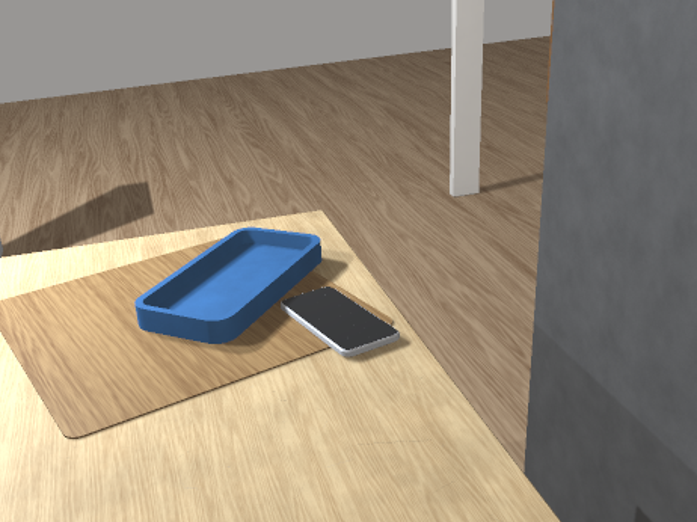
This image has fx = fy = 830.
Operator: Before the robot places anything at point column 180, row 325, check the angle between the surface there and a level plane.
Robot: approximately 89°
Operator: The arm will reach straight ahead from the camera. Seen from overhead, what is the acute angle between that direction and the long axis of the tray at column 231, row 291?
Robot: approximately 25°
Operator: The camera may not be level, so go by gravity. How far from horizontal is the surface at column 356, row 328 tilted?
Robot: approximately 0°
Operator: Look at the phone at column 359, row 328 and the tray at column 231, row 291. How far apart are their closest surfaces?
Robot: approximately 1 cm
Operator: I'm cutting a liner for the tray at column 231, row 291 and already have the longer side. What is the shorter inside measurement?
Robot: approximately 11 cm
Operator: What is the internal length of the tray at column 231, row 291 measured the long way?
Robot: approximately 23 cm
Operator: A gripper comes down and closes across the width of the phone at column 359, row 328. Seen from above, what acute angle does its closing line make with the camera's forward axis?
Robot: approximately 58°
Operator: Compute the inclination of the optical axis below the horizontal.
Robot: approximately 24°
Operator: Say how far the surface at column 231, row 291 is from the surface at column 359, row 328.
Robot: approximately 18 cm
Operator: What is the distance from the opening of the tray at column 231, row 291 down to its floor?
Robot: approximately 2 cm
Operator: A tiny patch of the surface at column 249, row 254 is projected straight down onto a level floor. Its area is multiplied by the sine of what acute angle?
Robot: approximately 90°
